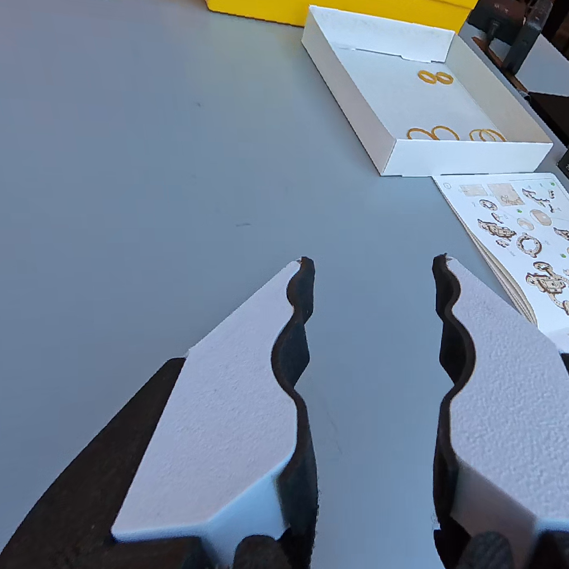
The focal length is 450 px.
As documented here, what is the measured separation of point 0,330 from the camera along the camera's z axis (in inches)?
8.62

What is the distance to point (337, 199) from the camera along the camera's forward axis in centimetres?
31.0

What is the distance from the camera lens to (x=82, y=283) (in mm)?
239

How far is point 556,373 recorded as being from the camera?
0.078 meters

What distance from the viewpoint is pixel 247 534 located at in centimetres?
6.8

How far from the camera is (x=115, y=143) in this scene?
0.303 m

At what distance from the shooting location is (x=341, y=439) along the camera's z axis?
20.7 centimetres

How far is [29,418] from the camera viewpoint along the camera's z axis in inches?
7.79

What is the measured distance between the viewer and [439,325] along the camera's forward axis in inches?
10.11
